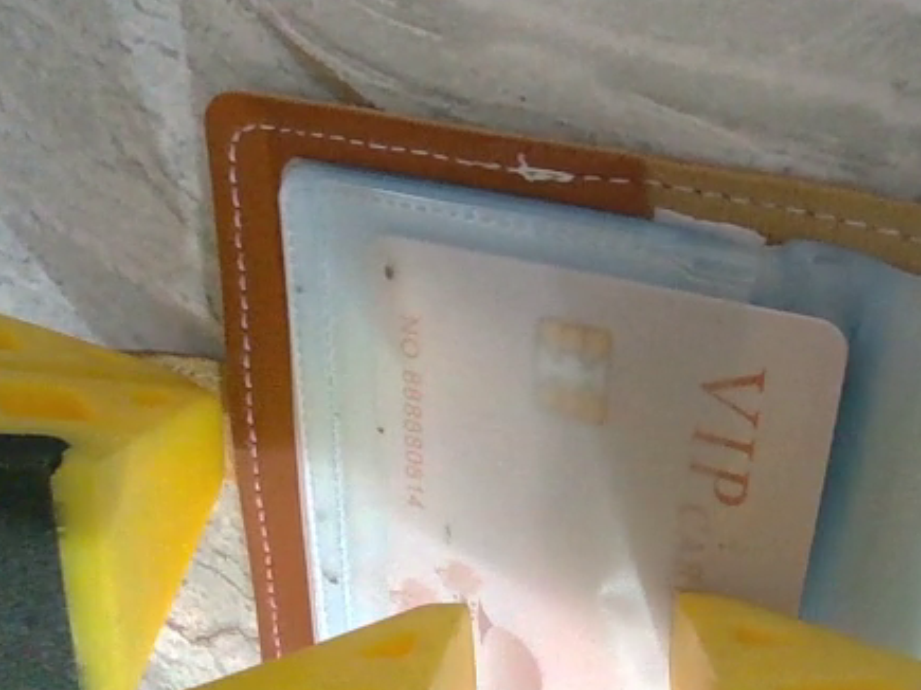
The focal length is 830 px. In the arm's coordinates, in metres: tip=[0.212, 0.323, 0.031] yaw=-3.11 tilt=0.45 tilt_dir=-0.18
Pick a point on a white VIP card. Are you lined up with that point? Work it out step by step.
White VIP card: pixel (600, 445)
Where the gripper would land: (597, 600)
Offset right in the image: about 0.001 m
Offset up in the image: about 0.021 m
Image right, in the arm's axes = (cos(yaw), sin(yaw)) = (cos(-3.11), sin(-3.11)) = (-1.000, -0.032)
Image up, in the arm's axes = (-sin(yaw), cos(yaw)) = (0.032, -1.000)
Move = offset right * image right + offset up * image up = 0.001 * (-1.000, -0.032) + 0.021 * (0.032, -1.000) = (0.000, -0.021) m
Target = tip + move = (0.212, 0.323) + (0.000, -0.021) = (0.212, 0.302) m
Length of the move = sqrt(0.000^2 + (-0.021)^2) = 0.021 m
Lined up (within 0.02 m)? 0.021 >= 0.02, so no
